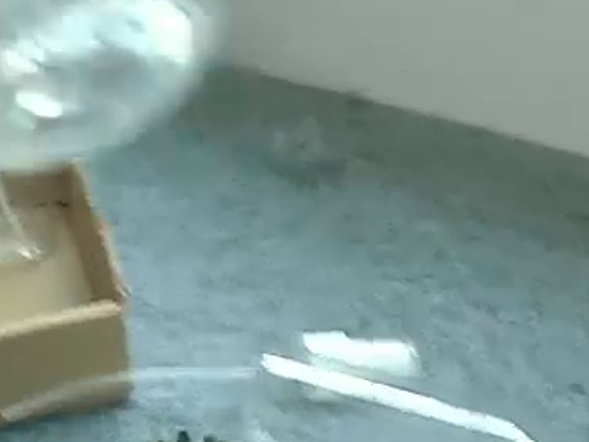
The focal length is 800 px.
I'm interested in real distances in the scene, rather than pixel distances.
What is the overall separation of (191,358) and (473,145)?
0.745 feet

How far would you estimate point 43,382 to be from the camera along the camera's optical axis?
0.852 ft

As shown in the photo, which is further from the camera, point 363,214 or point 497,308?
point 363,214

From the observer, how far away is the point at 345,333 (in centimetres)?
31.7

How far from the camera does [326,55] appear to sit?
505 mm

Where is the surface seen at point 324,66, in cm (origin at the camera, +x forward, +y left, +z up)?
(50.9, -1.8, 9.5)

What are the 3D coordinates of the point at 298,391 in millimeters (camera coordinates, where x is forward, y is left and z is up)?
(288, -1, -63)

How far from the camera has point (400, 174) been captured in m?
0.43

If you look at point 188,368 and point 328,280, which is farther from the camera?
point 328,280

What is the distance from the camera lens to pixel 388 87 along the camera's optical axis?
1.617 ft

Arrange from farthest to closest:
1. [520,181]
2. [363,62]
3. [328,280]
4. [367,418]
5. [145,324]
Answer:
[363,62] → [520,181] → [328,280] → [145,324] → [367,418]

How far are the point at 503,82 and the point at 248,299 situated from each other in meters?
0.21

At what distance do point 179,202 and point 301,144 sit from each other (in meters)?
0.09

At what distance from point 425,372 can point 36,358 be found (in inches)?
5.61

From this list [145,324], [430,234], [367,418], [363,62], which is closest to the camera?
[367,418]

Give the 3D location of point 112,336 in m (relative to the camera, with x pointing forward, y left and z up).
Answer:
(0.261, 0.061, -0.039)

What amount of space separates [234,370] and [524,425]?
0.11 metres

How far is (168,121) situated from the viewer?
473 millimetres

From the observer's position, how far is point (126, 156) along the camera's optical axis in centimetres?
43.6

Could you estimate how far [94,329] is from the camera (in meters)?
0.26

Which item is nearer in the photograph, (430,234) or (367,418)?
(367,418)

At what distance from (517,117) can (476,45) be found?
4.6 cm

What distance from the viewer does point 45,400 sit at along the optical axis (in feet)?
0.86
